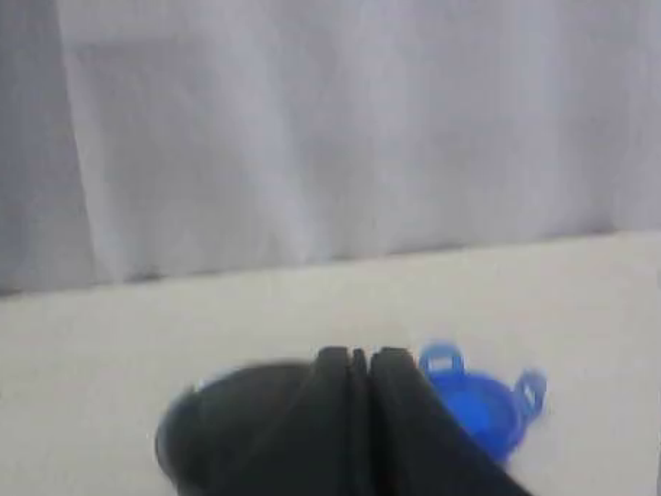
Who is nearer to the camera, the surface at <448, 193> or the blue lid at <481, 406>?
The blue lid at <481, 406>.
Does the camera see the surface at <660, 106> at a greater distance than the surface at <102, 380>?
Yes.
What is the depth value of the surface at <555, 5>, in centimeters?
Around 64.8 centimeters.
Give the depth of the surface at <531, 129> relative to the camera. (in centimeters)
Around 69.1 centimeters.
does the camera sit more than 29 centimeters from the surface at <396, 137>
Yes.
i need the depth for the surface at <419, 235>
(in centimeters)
Around 72.0 centimeters.
